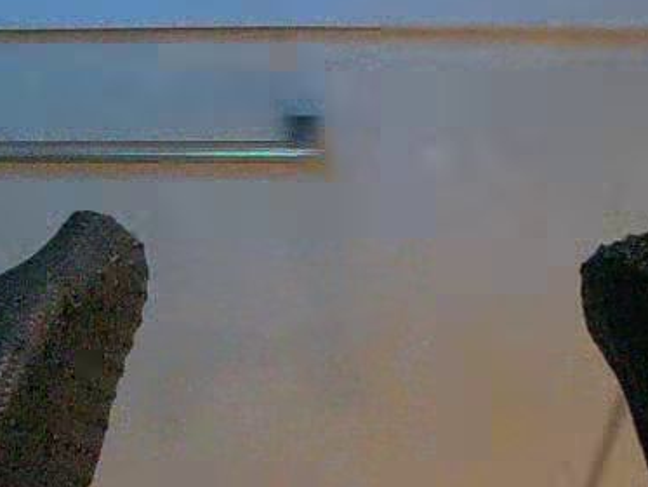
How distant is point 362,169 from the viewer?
343mm

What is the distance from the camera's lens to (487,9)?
0.288m

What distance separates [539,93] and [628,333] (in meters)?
0.244

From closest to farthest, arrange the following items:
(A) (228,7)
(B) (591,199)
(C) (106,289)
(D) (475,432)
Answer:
(C) (106,289)
(A) (228,7)
(B) (591,199)
(D) (475,432)

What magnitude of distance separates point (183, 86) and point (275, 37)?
4.9 cm

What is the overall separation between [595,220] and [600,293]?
0.931 feet

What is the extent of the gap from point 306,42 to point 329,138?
50 millimetres

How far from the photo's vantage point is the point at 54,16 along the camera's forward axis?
294 millimetres

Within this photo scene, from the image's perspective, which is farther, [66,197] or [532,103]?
[66,197]

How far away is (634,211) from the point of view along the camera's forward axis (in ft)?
1.185

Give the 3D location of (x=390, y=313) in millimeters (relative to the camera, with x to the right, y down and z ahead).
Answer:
(38, 40, 399)

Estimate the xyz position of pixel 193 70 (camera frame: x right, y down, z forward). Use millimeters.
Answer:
(-59, -78, 310)

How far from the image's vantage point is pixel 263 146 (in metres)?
0.323

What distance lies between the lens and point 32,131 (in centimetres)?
33.3

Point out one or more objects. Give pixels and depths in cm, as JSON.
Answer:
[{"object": "drawer handle", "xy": [110, 152], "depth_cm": 32.8}]

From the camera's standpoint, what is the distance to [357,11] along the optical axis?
28.8 cm

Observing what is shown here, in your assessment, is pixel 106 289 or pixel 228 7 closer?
pixel 106 289

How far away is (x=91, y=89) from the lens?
31.8 centimetres
